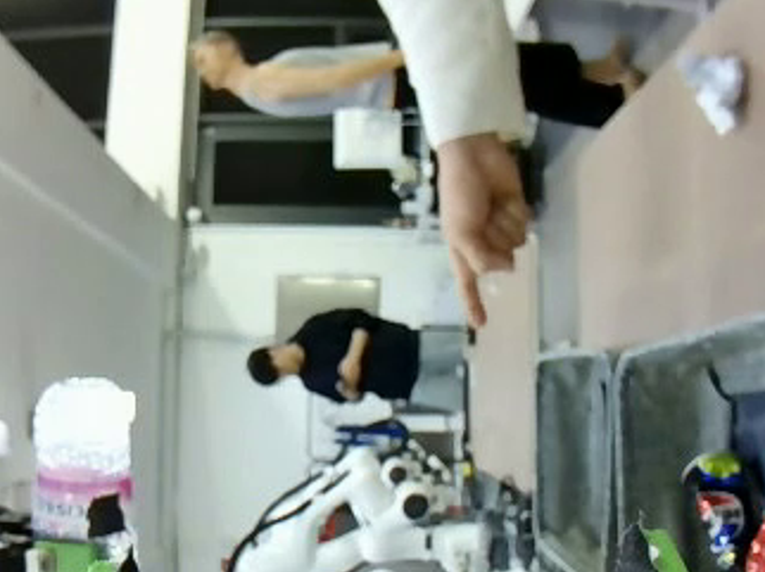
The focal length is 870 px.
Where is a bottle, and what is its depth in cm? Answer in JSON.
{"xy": [84, 416], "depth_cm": 49.6}
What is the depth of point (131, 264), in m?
5.219
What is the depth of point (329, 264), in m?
5.993
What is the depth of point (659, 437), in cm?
65.2
